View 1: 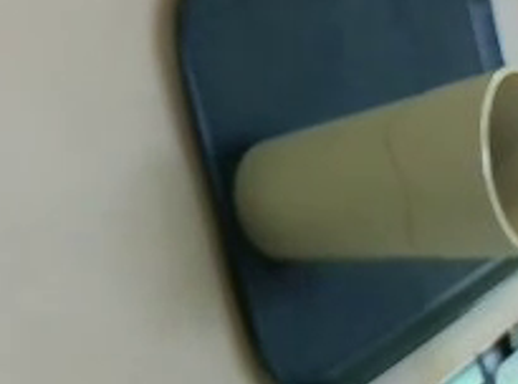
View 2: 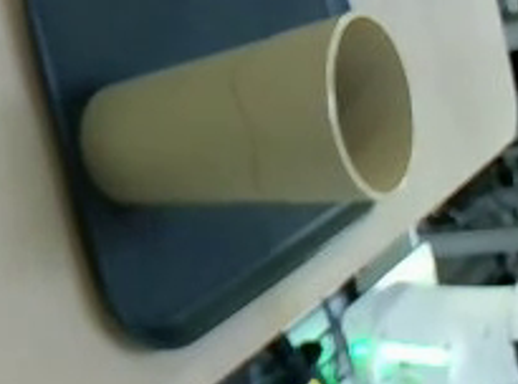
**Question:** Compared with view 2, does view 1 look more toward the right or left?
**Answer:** left

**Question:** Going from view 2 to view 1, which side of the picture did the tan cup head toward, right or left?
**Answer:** right

